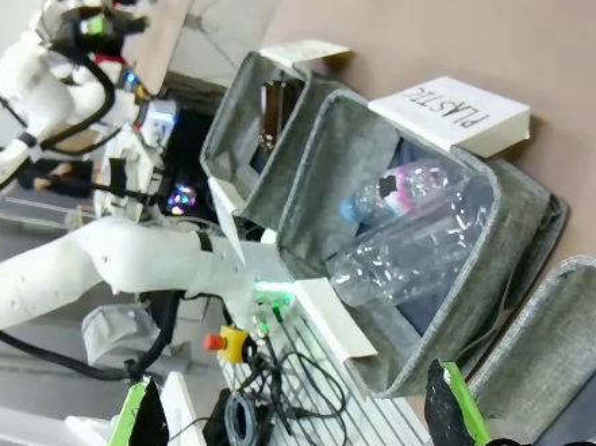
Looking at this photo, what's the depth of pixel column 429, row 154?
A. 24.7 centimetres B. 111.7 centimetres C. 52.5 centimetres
C
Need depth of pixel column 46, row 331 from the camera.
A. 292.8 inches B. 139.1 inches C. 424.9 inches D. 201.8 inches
B
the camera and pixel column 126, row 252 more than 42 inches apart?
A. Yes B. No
B
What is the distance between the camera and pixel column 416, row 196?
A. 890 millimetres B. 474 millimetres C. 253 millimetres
B
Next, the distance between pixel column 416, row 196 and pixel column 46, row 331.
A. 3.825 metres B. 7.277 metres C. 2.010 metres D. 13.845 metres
A
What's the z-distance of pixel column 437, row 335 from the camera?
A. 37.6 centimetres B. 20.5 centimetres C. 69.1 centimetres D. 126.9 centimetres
A
